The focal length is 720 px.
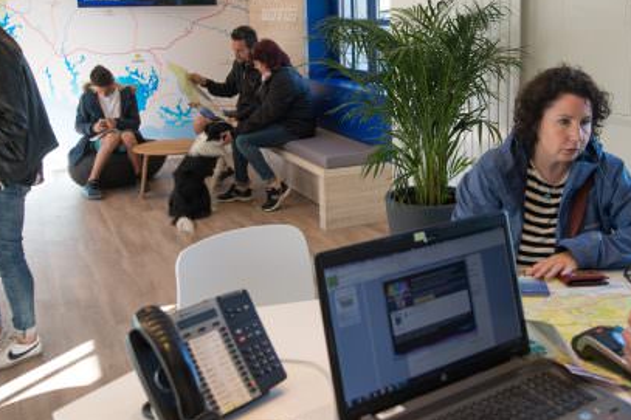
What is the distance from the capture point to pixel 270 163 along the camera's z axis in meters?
6.23

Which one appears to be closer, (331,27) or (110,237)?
(331,27)

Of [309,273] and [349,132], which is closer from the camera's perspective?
[309,273]

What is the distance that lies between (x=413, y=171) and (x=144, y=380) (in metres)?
2.73

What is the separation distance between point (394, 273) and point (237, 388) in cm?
37

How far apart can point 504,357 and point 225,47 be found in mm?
6510

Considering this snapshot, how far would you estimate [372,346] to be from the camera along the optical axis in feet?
4.15

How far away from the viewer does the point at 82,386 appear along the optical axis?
3090 mm

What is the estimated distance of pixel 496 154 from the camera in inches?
85.6

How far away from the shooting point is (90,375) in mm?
3172

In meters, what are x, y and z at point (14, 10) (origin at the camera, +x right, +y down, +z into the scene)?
(-2.74, -1.84, 6.69)

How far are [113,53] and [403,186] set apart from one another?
165 inches

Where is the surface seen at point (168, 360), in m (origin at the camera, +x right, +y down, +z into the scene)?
(-0.25, 0.26, 1.29)

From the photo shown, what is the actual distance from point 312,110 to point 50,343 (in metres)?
2.93

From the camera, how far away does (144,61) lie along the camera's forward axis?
7.21 m

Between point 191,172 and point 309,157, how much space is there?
855mm

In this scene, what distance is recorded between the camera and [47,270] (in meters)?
4.46

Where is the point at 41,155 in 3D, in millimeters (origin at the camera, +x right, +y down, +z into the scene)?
(-1107, -226, 3010)

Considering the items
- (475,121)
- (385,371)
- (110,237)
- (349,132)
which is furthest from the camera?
(349,132)

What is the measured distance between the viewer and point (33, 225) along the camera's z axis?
539 centimetres

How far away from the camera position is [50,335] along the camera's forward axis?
358 centimetres

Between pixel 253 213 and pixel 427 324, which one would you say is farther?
pixel 253 213

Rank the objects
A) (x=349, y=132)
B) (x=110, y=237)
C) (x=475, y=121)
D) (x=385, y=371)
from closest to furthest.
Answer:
(x=385, y=371), (x=475, y=121), (x=110, y=237), (x=349, y=132)
